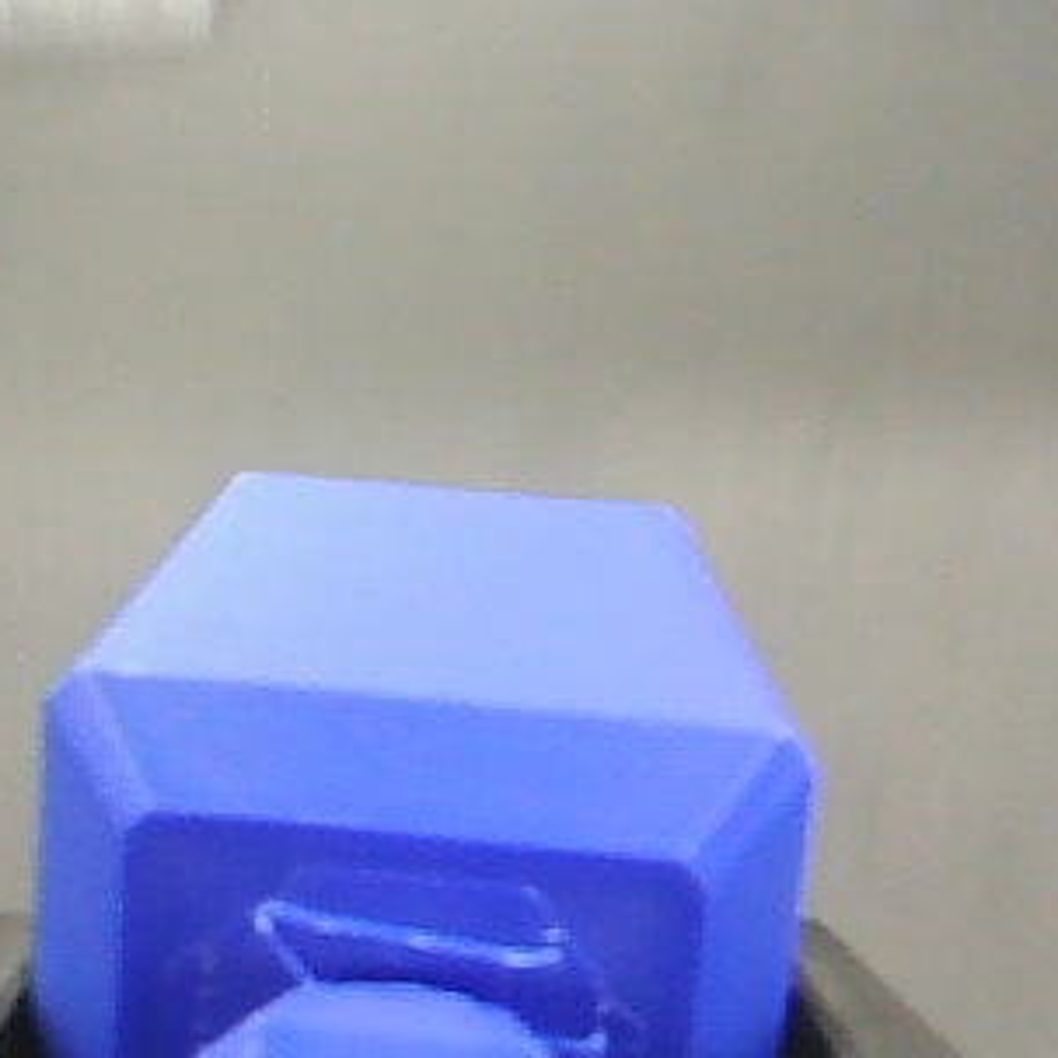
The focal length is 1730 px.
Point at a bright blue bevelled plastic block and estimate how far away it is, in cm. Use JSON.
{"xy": [427, 780], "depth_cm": 10.4}
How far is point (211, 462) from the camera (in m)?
0.652
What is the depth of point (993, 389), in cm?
67.2
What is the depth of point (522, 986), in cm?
10.0
